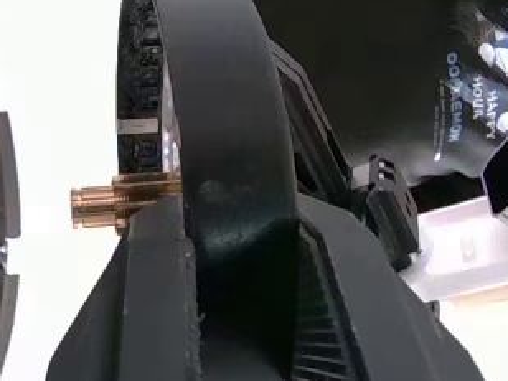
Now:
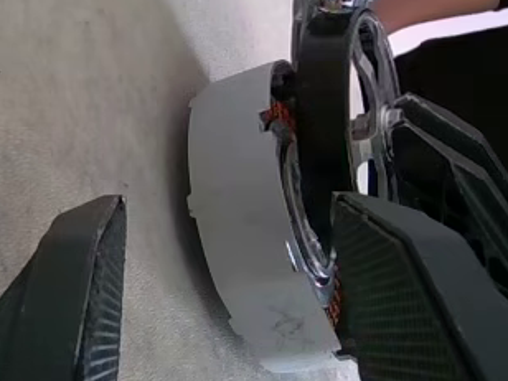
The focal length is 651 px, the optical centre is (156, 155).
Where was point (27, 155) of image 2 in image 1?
out of view
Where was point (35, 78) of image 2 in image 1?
out of view
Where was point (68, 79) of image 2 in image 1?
out of view
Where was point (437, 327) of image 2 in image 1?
on the gripper
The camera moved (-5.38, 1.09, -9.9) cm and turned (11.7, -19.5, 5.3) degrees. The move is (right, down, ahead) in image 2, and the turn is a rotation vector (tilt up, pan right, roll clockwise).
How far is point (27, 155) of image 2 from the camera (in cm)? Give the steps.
Match in image 1: out of view, so can't triangulate
Depth: about 12.0 cm
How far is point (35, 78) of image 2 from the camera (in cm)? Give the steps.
Match in image 1: out of view, so can't triangulate
Depth: about 13.0 cm
